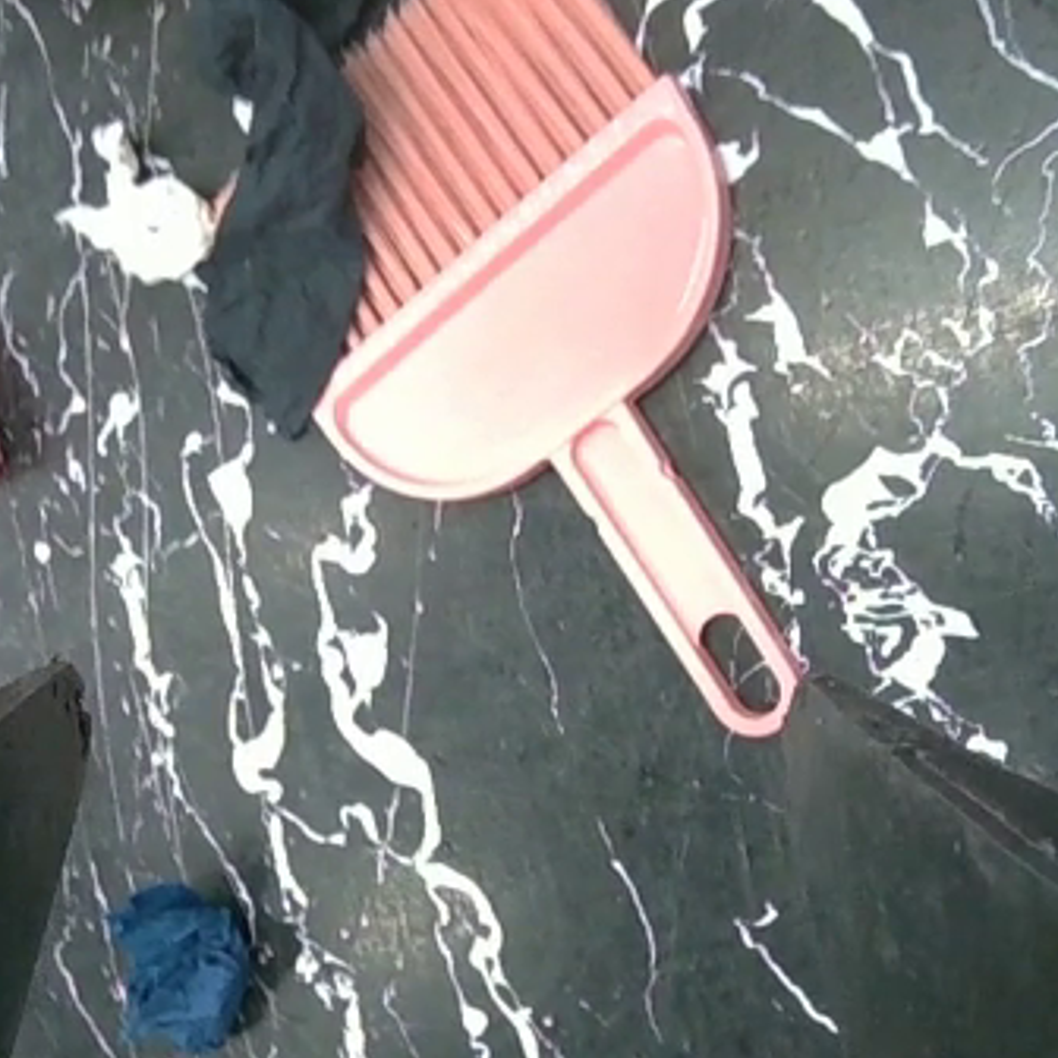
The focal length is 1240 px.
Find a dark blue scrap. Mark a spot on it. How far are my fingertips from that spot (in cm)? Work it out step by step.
Where the fingertips would meet: at (427, 699), depth ≈ 14.9 cm
Dark blue scrap: at (187, 965), depth ≈ 34.4 cm
Ahead = object depth - fingertip depth = 34.4 - 14.9 = 19.5 cm
Right of the fingertips ≈ -6.9 cm
Down from the fingertips ≈ 10.0 cm
Straight-line distance = sqrt(ahead^2 + right^2 + down^2) = sqrt(19.5^2 + (-6.9)^2 + 10.0^2) = 23.0 cm
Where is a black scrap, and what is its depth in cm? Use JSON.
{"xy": [275, 177], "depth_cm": 28.8}
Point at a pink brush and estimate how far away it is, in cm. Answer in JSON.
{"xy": [533, 240], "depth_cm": 29.0}
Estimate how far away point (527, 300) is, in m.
0.292
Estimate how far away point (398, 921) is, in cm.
33.0
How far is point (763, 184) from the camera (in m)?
0.269
